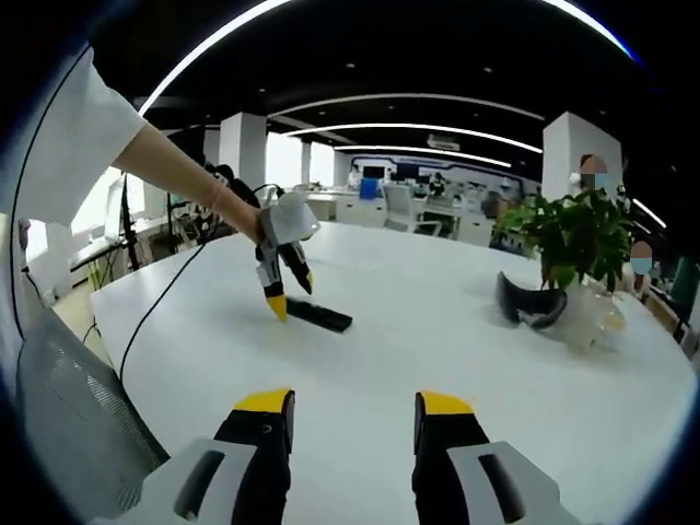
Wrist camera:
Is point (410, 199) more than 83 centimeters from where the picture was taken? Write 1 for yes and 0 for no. 1
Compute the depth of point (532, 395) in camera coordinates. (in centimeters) around 21.7 centimeters
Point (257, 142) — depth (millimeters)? around 3406 millimeters
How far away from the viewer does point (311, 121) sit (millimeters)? around 4096 millimeters
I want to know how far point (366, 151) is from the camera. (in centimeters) around 489.0 centimeters
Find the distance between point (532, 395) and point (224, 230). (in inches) around 95.7 inches
